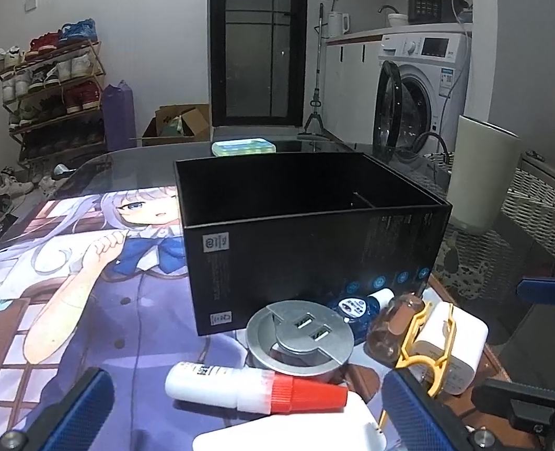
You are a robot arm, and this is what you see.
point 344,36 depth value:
2.008 m
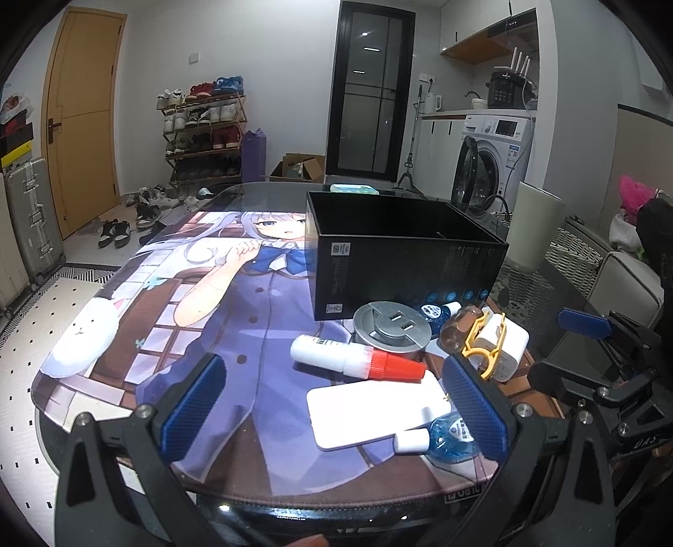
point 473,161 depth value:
0.948 m
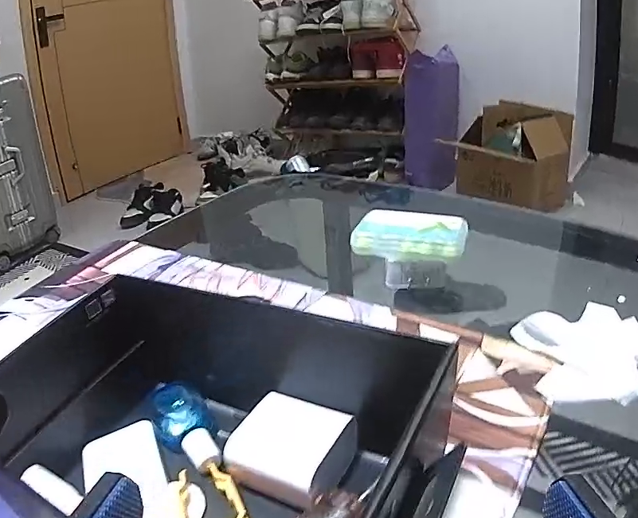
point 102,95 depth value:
2.350 m
